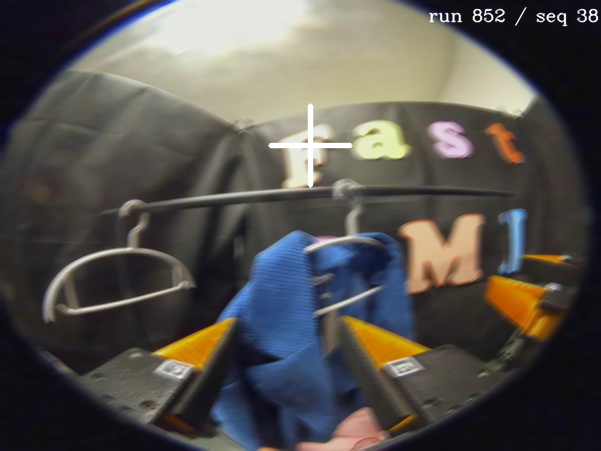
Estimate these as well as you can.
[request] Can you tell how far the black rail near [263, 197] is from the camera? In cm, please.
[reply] The estimated depth of the black rail near [263, 197] from the camera is 27.9 cm.
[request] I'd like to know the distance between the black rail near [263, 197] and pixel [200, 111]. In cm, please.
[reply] Measured point to point, the black rail near [263, 197] and pixel [200, 111] are 98.0 cm apart.
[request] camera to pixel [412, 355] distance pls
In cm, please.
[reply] Pixel [412, 355] appears at a camera distance of 7.1 cm.
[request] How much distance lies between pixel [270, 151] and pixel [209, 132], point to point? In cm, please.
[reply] The real-world distance between pixel [270, 151] and pixel [209, 132] is approximately 37.7 cm.
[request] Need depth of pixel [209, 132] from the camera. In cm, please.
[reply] Pixel [209, 132] lies at roughly 88.8 cm from the camera.
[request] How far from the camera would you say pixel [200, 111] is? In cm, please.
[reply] Pixel [200, 111] appears at a camera distance of 82.0 cm.
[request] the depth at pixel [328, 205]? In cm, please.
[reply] Pixel [328, 205] is at a depth of 87.1 cm.
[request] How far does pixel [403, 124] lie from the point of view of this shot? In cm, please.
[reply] Along the camera's viewing axis, pixel [403, 124] is 76.3 cm out.
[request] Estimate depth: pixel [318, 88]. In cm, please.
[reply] Seen from the camera, pixel [318, 88] lies at a depth of 107.6 cm.
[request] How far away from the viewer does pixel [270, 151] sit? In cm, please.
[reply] The distance between the lens and pixel [270, 151] is 109.5 cm.
